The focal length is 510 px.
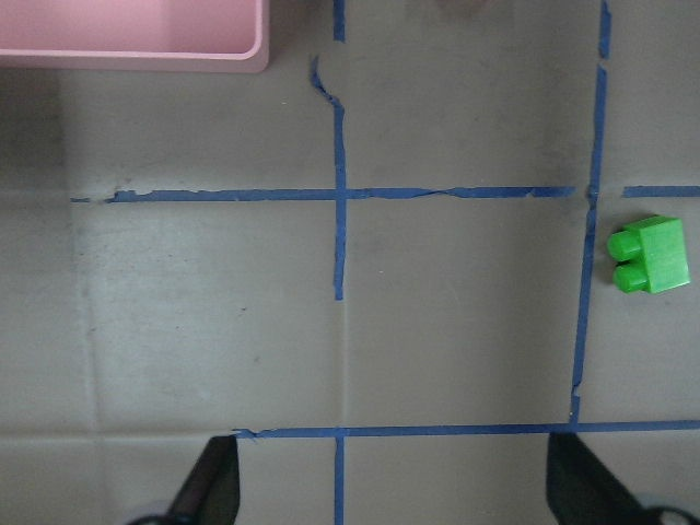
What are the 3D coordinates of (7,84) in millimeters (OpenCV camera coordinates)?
(-308, -159, 451)

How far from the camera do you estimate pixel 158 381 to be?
1.653ft

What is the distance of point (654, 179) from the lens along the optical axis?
1.569ft

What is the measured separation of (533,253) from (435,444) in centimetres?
21.7

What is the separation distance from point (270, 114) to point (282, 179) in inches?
2.34

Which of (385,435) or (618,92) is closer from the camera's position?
(618,92)

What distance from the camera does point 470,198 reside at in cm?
47.8

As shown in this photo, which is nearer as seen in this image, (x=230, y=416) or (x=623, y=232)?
(x=623, y=232)

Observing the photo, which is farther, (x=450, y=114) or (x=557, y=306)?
(x=557, y=306)

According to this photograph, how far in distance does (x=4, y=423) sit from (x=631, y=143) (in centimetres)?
66.8

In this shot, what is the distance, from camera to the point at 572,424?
521 mm

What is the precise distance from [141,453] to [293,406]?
164 millimetres

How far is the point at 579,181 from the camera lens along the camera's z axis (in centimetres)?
47.7

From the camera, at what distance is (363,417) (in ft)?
1.69

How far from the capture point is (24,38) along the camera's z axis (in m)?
0.44

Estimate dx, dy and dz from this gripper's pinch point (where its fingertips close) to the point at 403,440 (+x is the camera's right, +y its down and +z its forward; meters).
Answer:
(0.040, 0.124, 0.361)

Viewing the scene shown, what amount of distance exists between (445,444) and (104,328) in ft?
1.18

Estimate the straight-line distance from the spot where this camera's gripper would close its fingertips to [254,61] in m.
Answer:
0.32

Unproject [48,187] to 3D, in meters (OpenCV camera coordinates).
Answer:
(-0.280, -0.069, 0.467)

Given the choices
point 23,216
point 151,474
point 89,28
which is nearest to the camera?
point 89,28

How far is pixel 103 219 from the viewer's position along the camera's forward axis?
47.4 centimetres

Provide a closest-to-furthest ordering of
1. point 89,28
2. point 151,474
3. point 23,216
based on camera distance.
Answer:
point 89,28
point 23,216
point 151,474

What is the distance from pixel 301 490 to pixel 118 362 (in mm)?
226

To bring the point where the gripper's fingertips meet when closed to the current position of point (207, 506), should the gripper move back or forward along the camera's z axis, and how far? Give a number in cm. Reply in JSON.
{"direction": "back", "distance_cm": 4.4}

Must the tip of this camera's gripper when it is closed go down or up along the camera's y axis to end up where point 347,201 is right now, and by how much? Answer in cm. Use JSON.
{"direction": "up", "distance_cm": 11.5}

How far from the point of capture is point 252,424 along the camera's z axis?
514mm

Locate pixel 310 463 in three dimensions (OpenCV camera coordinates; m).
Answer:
(-0.043, 0.206, 0.523)
